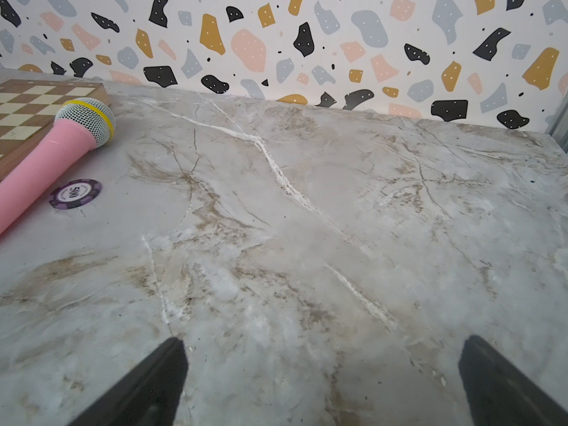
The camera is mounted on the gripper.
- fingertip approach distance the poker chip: 17.3 cm
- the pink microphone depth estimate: 24.9 cm
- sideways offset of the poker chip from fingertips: left 23.8 cm
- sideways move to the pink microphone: left 26.1 cm
